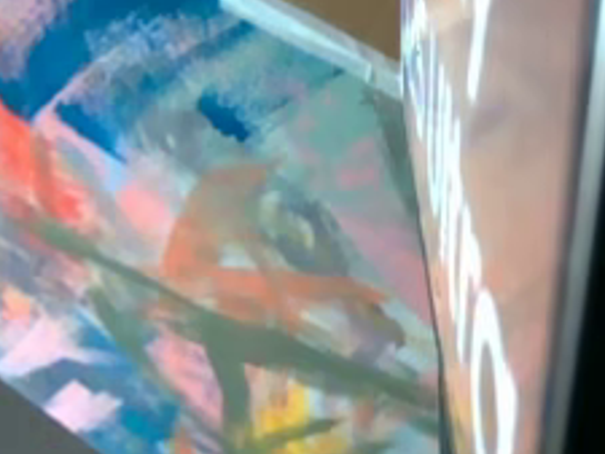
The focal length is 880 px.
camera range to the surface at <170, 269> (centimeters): 111.4
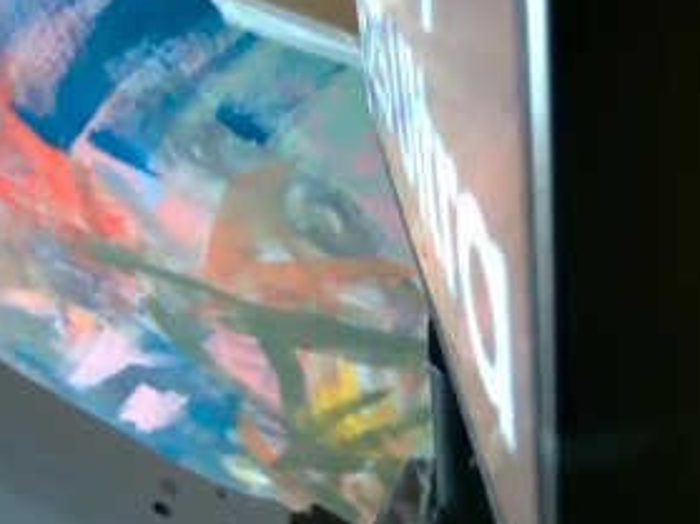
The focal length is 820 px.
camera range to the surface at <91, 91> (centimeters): 92.3
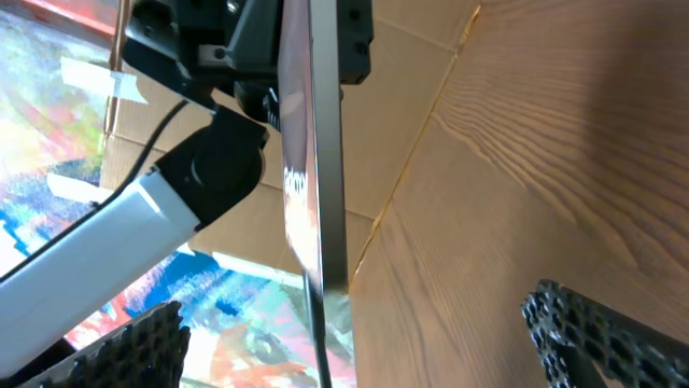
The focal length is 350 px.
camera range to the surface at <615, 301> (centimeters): 23.2
